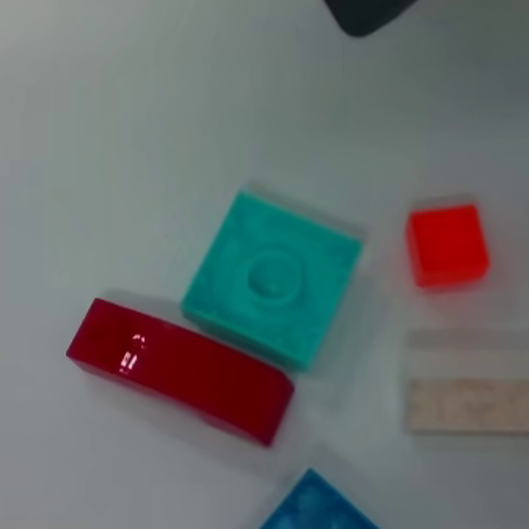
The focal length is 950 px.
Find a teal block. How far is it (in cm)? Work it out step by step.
Location: (273, 273)
Edges: (242, 344), (301, 216)
Span in pixels = √((301 - 242)² + (344 - 216)²) = 141 px
Physical span ≈ 3.3 cm
Depth = focal length × physical span / span in pixels = 950 × 3.3 / 141 = 22.2 cm
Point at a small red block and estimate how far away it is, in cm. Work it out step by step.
Location: (121, 344)
Edges: (80, 325), (284, 411)
Span in pixels = √((284 - 80)² + (411 - 325)²) = 221 px
Physical span ≈ 4.9 cm
Depth = focal length × physical span / span in pixels = 950 × 4.9 / 221 = 21.1 cm
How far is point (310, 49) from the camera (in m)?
0.246
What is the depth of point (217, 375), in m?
0.206
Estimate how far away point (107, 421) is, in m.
0.213
